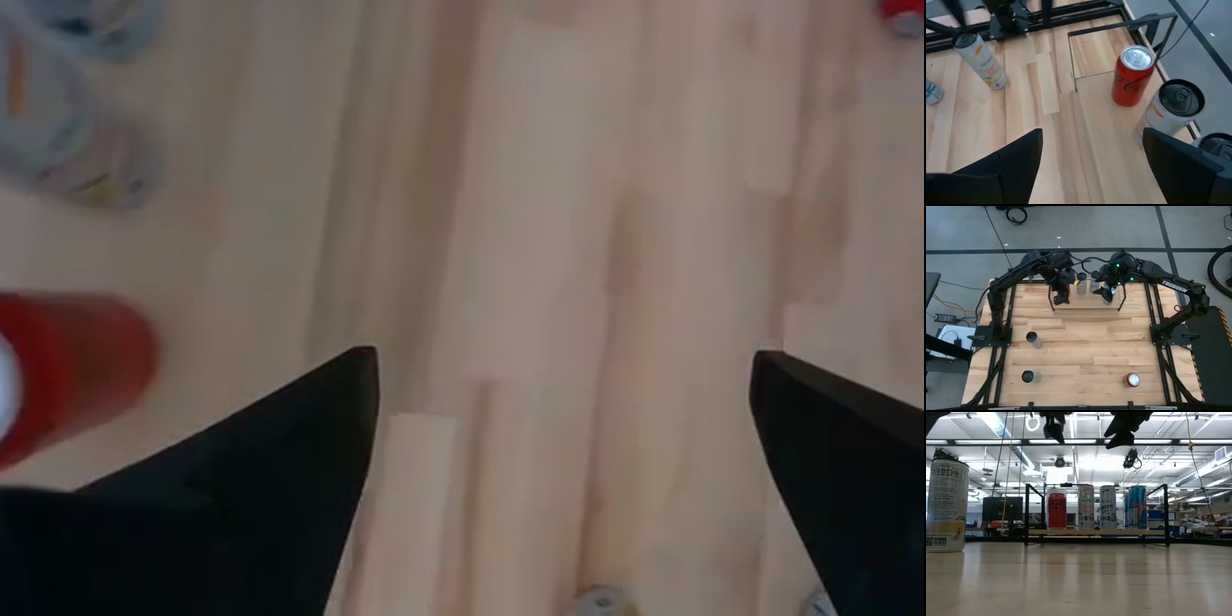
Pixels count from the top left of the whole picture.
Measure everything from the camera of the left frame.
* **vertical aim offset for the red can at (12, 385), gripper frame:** down: 4.4 cm
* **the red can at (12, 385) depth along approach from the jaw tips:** 7.3 cm
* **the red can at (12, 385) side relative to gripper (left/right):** left
